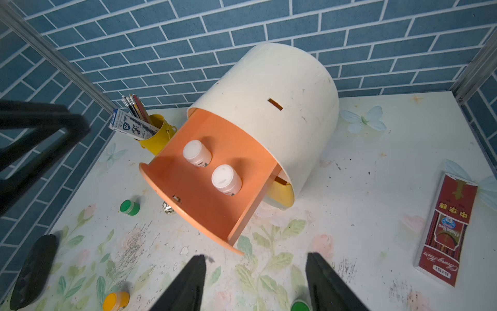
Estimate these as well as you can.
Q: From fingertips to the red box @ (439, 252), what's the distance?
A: approximately 39.9 cm
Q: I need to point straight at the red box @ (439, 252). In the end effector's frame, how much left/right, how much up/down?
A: right 32.6 cm, down 17.9 cm
